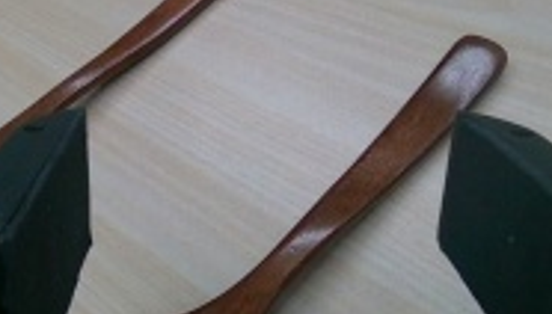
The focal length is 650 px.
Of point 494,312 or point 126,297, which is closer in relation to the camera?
point 494,312

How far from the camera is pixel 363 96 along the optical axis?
199mm

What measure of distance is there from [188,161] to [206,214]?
20 mm

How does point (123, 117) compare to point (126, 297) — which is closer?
point (126, 297)

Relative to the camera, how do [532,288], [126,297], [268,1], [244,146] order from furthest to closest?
1. [268,1]
2. [244,146]
3. [126,297]
4. [532,288]

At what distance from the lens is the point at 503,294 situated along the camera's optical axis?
9.1cm

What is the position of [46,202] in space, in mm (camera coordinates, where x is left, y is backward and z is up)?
(28, -77, -6)

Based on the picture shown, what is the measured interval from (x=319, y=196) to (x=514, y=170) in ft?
0.316

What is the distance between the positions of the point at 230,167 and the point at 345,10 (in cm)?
7.2

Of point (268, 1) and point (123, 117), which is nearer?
point (123, 117)

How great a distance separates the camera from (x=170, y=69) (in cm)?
21.5

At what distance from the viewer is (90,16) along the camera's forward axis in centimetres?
23.5

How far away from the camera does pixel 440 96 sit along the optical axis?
190 mm

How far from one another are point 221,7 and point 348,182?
0.294 feet

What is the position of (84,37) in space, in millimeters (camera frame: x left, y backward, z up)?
(71, -229, 44)

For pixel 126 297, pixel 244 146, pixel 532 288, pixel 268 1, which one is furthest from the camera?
pixel 268 1

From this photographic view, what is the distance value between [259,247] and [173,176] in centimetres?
3.5

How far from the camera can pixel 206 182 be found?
0.188m

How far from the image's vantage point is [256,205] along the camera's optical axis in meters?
0.182

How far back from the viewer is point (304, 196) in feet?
0.595

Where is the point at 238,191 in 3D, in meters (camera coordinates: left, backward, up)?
(0.011, -0.185, -0.010)

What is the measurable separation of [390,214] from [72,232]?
0.103 m

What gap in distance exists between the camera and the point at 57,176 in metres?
0.082
